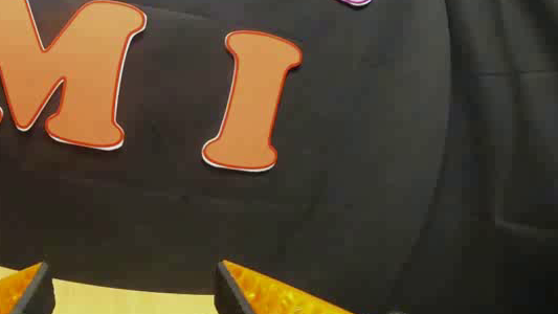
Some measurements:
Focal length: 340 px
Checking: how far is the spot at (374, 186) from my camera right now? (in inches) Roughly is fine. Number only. 36
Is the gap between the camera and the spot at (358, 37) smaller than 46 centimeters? no
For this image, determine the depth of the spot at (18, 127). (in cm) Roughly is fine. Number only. 52
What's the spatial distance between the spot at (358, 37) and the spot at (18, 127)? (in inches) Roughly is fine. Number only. 33
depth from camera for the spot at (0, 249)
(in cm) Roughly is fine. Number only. 57
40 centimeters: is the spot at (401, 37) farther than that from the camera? yes
